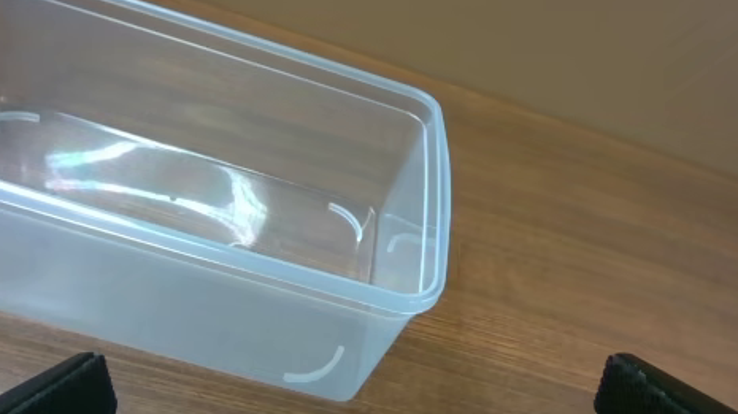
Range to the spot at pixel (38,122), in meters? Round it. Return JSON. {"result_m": 0.36}
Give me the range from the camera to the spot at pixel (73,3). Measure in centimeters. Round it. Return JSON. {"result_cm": 32}
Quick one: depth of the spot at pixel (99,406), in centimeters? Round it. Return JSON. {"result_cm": 9}
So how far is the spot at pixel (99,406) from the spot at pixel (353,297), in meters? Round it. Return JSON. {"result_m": 0.11}
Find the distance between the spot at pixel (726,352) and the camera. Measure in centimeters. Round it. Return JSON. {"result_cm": 38}
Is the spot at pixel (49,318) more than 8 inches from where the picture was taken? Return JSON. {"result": true}
